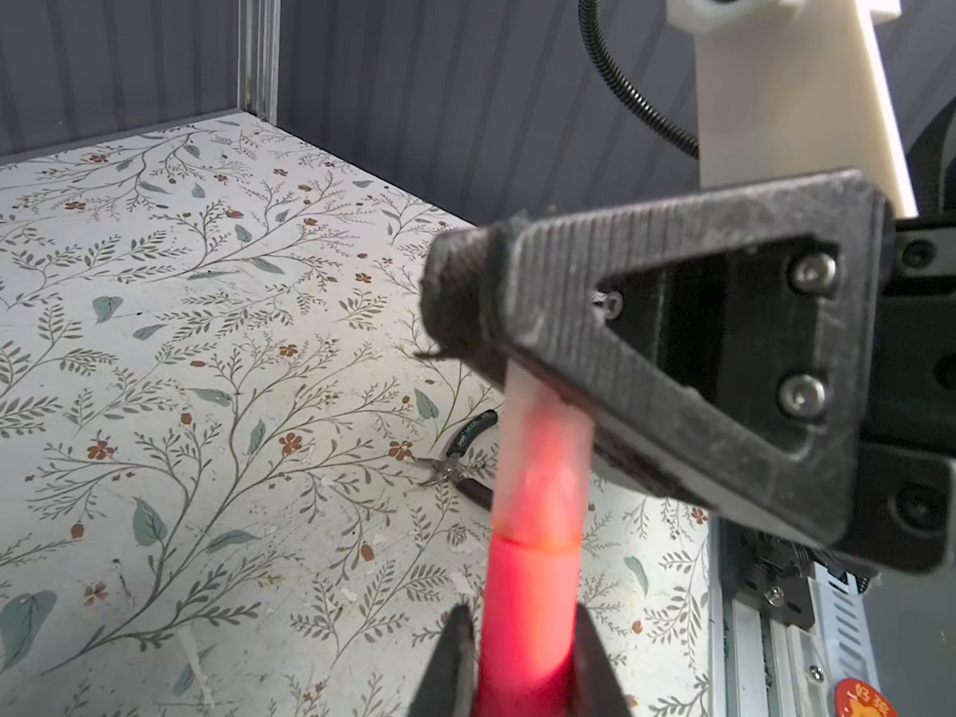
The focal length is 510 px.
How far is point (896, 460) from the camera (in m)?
0.092
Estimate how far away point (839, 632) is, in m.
0.383
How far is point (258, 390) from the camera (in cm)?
37.8
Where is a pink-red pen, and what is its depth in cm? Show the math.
Position in the image: (528, 586)
Edge pixels: (486, 578), (580, 587)
Apparent span = √((580 - 486)² + (587 - 578)²) = 94 px
Physical span ≈ 1.3 cm
Depth = focal length · physical span / apparent span = 510 · 1.3 / 94 = 7.1 cm
